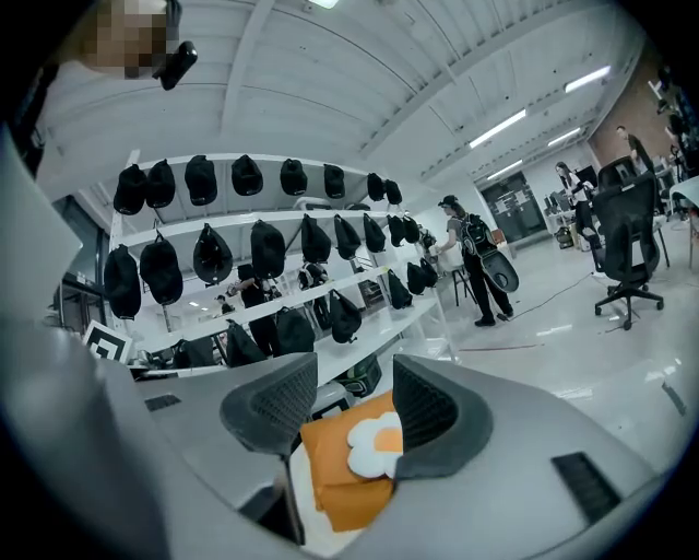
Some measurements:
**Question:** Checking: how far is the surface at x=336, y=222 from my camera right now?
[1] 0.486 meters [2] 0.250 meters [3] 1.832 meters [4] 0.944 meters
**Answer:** [4]

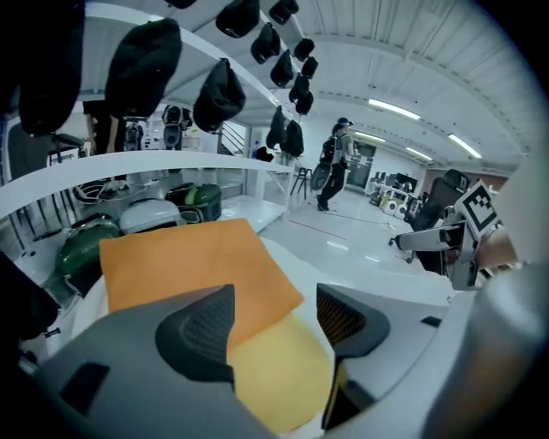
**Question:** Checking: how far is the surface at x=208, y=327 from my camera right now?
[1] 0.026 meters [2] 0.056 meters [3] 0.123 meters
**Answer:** [2]

